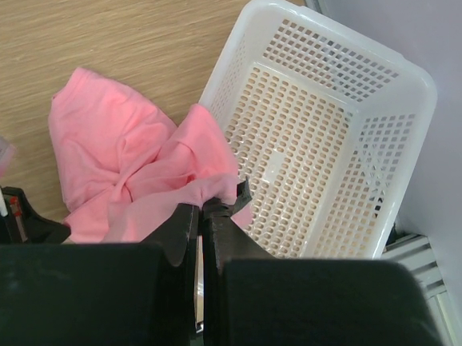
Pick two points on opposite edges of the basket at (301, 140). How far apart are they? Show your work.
Actual size ≈ 26.8 cm
Opposite edges: (201, 94), (409, 180)
Apparent size = √((409 - 201)² + (180 - 94)²) = 225 px
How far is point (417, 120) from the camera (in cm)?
38.1
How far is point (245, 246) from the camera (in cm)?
8.5
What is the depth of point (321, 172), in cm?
46.8
